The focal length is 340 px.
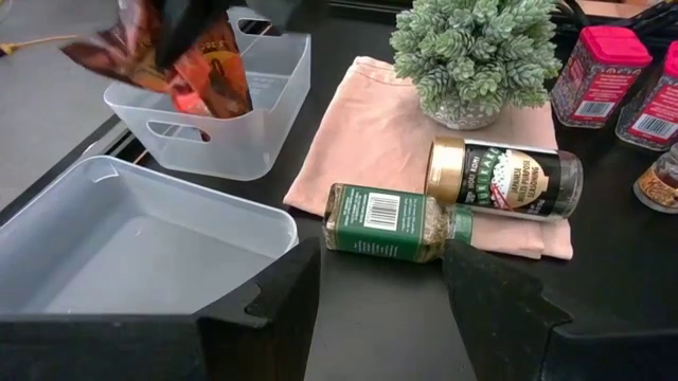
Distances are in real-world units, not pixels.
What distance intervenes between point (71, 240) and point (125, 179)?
62 millimetres

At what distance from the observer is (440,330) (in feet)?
0.79

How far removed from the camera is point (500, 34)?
27.0 cm

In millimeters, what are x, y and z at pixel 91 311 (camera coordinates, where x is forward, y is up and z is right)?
(253, -88, -187)

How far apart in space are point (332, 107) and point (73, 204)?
25.1 centimetres

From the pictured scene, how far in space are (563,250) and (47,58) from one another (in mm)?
2939

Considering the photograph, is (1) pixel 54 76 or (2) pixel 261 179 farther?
(1) pixel 54 76

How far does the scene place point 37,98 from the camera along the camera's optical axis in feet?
6.17

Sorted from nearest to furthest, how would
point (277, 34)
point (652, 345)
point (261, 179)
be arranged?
1. point (652, 345)
2. point (261, 179)
3. point (277, 34)

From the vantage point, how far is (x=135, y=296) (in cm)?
26.1

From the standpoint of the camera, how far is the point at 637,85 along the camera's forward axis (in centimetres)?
40.1

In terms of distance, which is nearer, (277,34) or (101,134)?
(277,34)

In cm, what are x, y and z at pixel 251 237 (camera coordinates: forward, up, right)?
(26.8, -3.4, -7.1)

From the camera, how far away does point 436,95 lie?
12.45 inches

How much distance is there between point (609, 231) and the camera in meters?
0.29

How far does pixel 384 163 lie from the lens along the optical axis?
338mm

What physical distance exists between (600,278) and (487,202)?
4.07 inches

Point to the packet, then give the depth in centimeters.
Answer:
(185,68), 25.4 centimeters
